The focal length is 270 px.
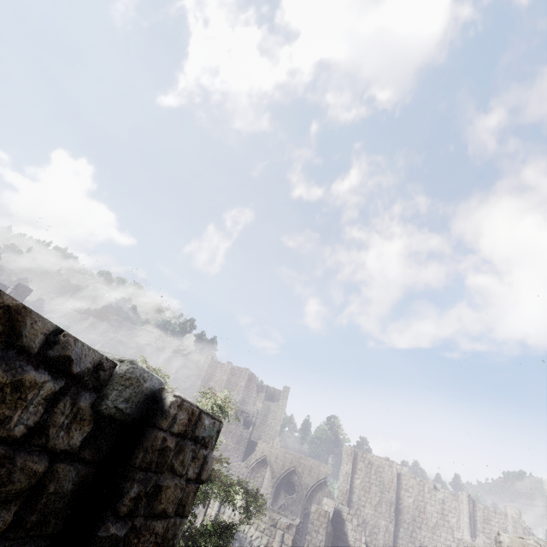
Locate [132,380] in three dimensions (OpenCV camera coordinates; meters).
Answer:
(-1.32, 1.00, 2.56)

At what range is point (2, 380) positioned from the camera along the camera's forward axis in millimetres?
1731

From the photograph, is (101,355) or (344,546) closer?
(101,355)

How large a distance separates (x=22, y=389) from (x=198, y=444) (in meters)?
2.01

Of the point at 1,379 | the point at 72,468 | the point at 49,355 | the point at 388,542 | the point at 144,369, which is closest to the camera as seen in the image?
the point at 1,379

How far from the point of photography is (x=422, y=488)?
31.2m

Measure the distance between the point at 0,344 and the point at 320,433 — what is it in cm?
8001

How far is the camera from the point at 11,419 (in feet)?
5.86

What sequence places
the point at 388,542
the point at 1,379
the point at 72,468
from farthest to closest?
the point at 388,542, the point at 72,468, the point at 1,379

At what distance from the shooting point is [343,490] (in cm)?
3278

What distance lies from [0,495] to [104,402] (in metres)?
0.73

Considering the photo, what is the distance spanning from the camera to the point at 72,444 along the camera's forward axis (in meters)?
2.16

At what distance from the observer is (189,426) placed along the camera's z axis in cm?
302

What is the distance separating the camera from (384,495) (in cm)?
3139

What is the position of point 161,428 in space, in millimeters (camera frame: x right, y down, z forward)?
(-1079, 1489, 2625)

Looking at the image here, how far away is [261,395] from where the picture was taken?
59312mm

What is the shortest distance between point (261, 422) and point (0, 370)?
62706mm

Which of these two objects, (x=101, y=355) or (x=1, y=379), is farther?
(x=101, y=355)

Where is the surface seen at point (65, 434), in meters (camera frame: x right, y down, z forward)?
(-1.60, 1.24, 2.11)

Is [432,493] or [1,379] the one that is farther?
[432,493]

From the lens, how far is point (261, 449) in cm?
3706

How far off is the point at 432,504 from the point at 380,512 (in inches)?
224

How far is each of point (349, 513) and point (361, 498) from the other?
397 inches
